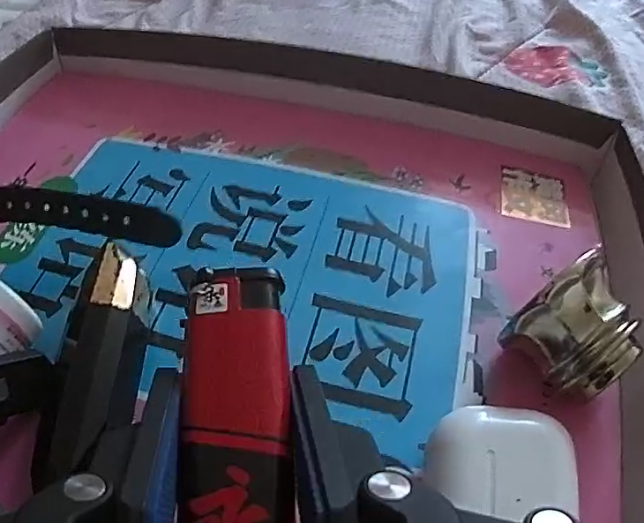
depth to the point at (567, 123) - 0.231 m
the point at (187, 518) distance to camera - 0.093 m
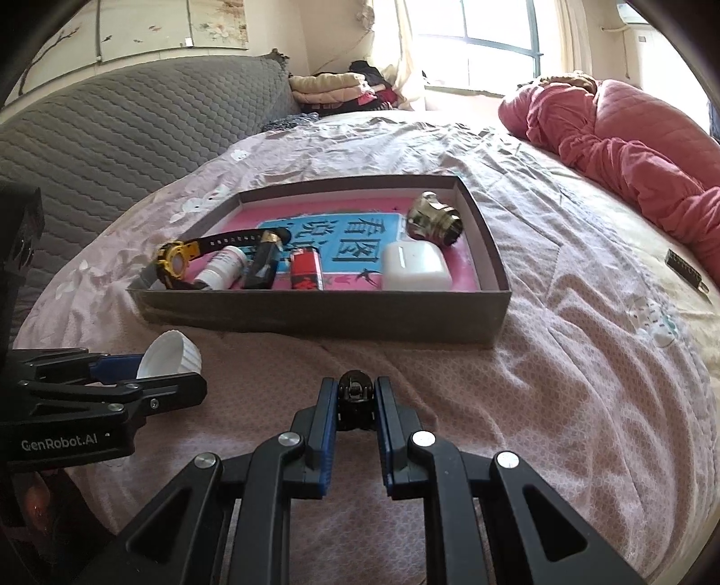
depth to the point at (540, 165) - 0.414 m
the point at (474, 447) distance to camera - 0.111 m
